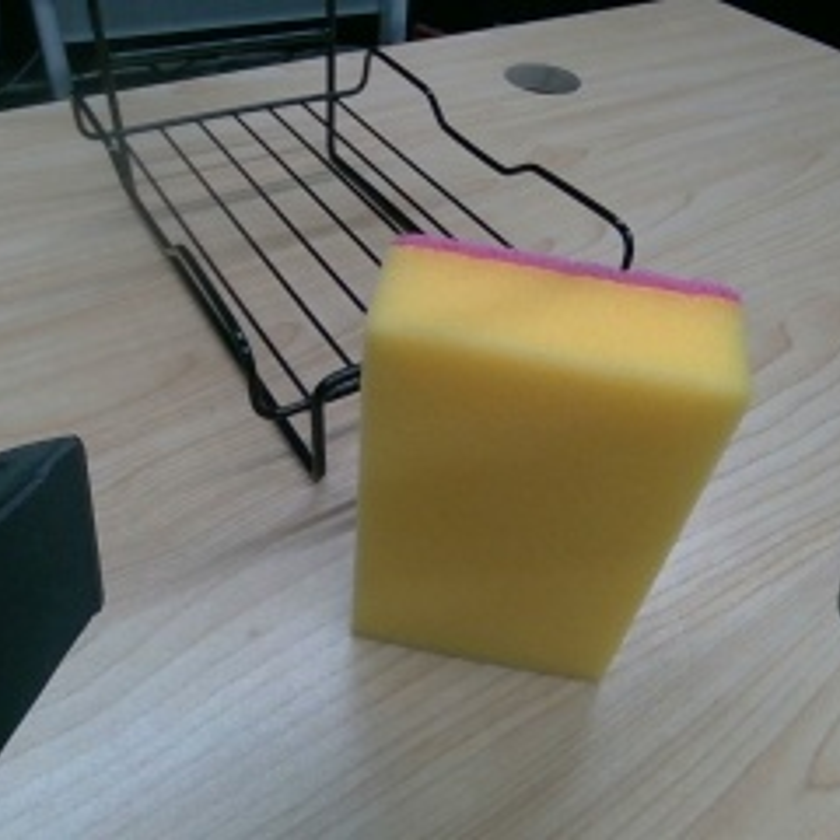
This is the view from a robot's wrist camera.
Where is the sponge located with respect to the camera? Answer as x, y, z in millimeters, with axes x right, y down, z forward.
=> [29, -9, 135]
